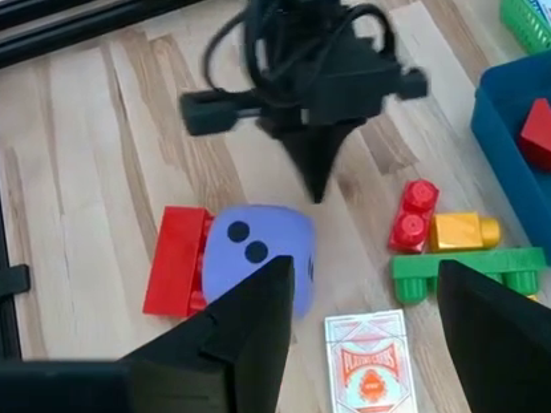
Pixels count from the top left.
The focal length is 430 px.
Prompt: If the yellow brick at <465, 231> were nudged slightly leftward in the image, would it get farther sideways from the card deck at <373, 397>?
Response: no

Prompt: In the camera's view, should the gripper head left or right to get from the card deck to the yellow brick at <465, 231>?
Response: right

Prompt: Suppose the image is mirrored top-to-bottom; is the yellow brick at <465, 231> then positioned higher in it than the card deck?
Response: no

